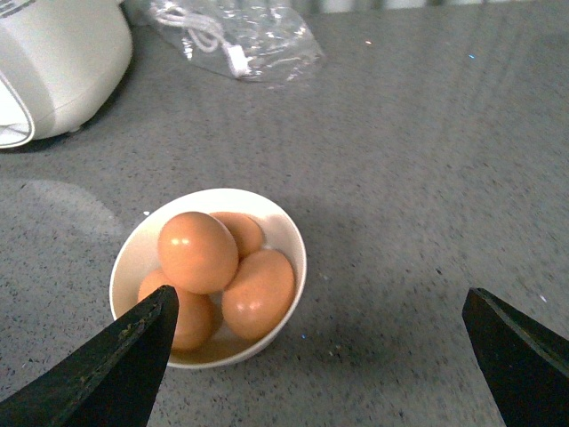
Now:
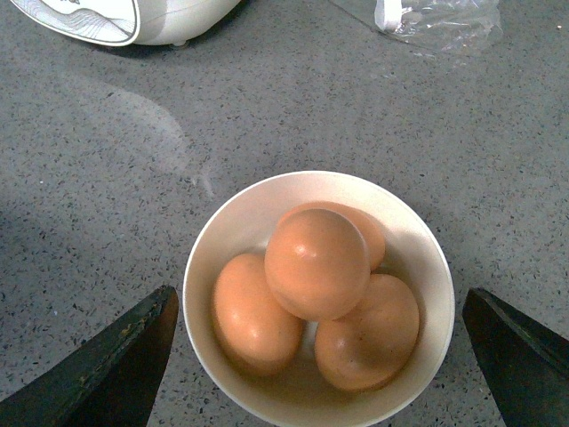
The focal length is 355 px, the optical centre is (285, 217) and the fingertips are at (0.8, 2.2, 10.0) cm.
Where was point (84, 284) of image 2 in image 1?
[34, 340]
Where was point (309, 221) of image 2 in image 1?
[179, 221]
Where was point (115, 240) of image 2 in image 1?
[54, 298]
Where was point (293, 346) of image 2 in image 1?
[205, 317]
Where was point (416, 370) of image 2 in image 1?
[294, 302]
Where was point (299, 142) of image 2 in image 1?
[190, 179]
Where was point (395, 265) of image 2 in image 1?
[271, 242]
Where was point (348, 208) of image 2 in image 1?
[228, 212]
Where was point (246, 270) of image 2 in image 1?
[157, 277]
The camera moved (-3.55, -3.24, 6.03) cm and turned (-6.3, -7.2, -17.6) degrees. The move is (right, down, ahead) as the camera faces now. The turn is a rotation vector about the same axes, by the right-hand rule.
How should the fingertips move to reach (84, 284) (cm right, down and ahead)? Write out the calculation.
Match in image 1: (34, 340)
Lens distortion: small
Without the rotation = (34, 340) rotated by (6.3, 7.2, 17.6) degrees = (82, 224)
Disparity in y = 224 − 284 = -60 px
Pixels from centre = 224 − 217 = 7 px
Depth = (focal length × move down − pixels from centre × move ahead) / disparity = (355 × (-3.24) − 7 × 6.03) / (-60) = (-1150.2 − 42.21) / (-60) = -1192.41 / (-60) = 19.9 cm
Right of the camera = (x − centre x) × depth / focal length = (84 − 285) × 19.9 / 355 = -11.3 cm
Down from the camera = (y − centre y) × depth / focal length = (284 − 217) × 19.9 / 355 = 3.8 cm
Offset = (right, down, depth) − fingertips = (-11.3, 3.8, 19.9) − (0.8, 2.2, 10.0) = (-12.1, 1.6, 9.9) cm
Would closing now pinch that exact spot? no
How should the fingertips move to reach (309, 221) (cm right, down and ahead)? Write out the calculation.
Match in image 1: (179, 221)
Lens distortion: small
Without the rotation = (179, 221) rotated by (6.3, 7.2, 17.6) degrees = (234, 158)
Disparity in x = 234 − 309 = -75 px
Pixels from centre = 234 − 285 = -51 px
Depth = (focal length × move right − pixels from centre × move ahead) / disparity = (355 × (-3.55) − (-51) × 6.03) / (-75) = (-1260.25 − (-307.53)) / (-75) = -952.72 / (-75) = 12.7 cm
Right of the camera = (x − centre x) × depth / focal length = (309 − 285) × 12.7 / 355 = 0.9 cm
Down from the camera = (y − centre y) × depth / focal length = (221 − 217) × 12.7 / 355 = 0.1 cm
Offset = (right, down, depth) − fingertips = (0.9, 0.1, 12.7) − (0.8, 2.2, 10.0) = (0.1, -2.1, 2.7) cm
Would closing now pinch that exact spot? no
